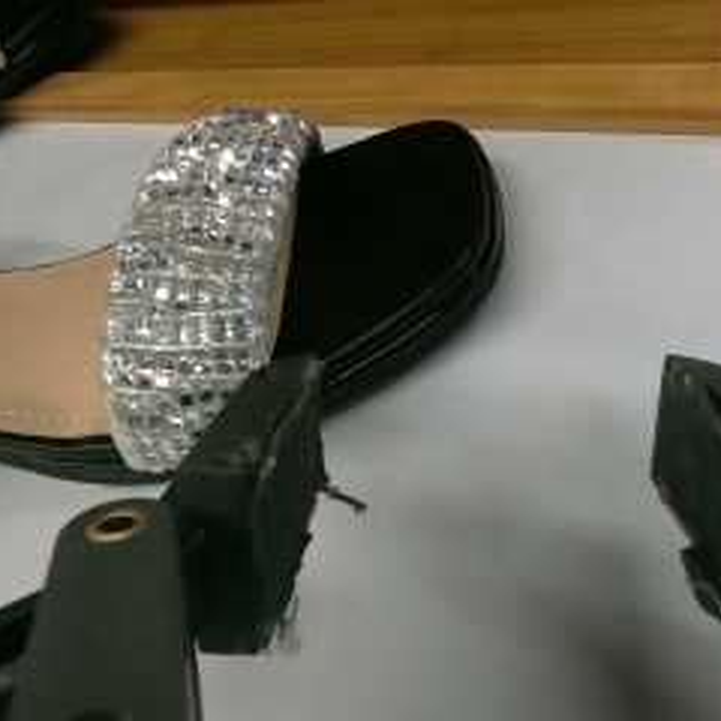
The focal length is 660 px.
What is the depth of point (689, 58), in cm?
19.3
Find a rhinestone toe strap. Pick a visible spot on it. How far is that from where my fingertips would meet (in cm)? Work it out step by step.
Where the fingertips would meet: at (483, 398), depth ≈ 11.2 cm
Rhinestone toe strap: at (205, 235), depth ≈ 12.6 cm
Forward = object depth − fingertip depth = 12.6 − 11.2 = 1.4 cm
Right of the fingertips ≈ -5.2 cm
Down from the fingertips ≈ -3.0 cm
Total distance = √(forward² + right² + down²) = √(1.4² + (-5.2)² + (-3.0)²) = 6.2 cm
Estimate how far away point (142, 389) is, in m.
0.121
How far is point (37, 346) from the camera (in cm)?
15.1
